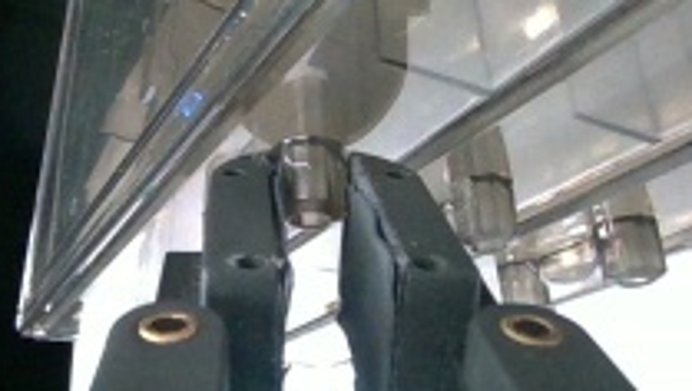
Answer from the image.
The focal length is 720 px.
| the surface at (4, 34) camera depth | 51.5 inches |
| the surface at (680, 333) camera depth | 6.0 inches |
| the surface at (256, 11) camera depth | 2.8 inches |
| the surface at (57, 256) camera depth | 6.7 inches |
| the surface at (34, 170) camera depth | 49.5 inches |
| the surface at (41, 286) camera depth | 7.0 inches |
